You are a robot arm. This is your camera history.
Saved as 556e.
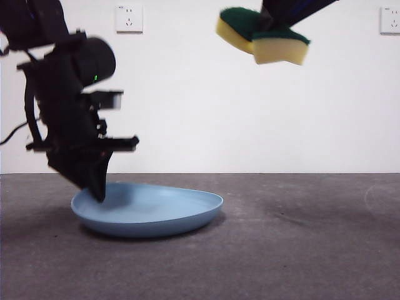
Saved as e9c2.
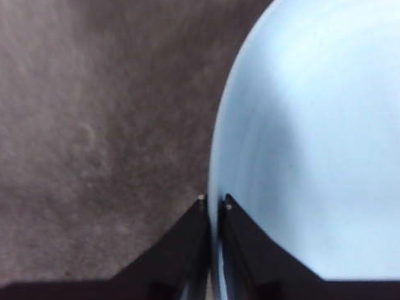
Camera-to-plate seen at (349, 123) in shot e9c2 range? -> 16.0 centimetres
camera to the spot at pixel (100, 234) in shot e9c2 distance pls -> 16.6 centimetres
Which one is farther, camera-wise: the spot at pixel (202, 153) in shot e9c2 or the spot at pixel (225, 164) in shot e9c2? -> The spot at pixel (202, 153) in shot e9c2
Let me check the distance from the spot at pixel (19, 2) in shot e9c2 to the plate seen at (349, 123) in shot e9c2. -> 16.0 centimetres
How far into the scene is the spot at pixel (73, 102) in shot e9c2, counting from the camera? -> 17.1 centimetres
